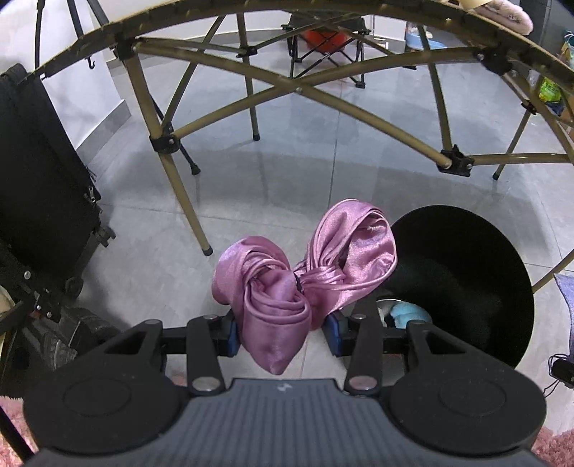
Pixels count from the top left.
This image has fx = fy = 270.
what depth is the light blue scrap at (x=409, y=313) at Measured from the camera, the light blue scrap at (x=409, y=313) is 455 millimetres away.
what depth is the folding chair at (x=327, y=40) at Measured from the camera, the folding chair at (x=327, y=40) is 1081 millimetres away.
what depth is the round black bin at (x=466, y=280) at Measured from the camera, the round black bin at (x=466, y=280) is 335 millimetres away.
what depth is the spot at pixel (x=442, y=283) at Measured from the camera, the spot at pixel (x=442, y=283) is 382 millimetres away.
what depth is the knotted pink satin cloth at (x=305, y=273) at Measured from the camera, the knotted pink satin cloth at (x=305, y=273) is 140 millimetres away.
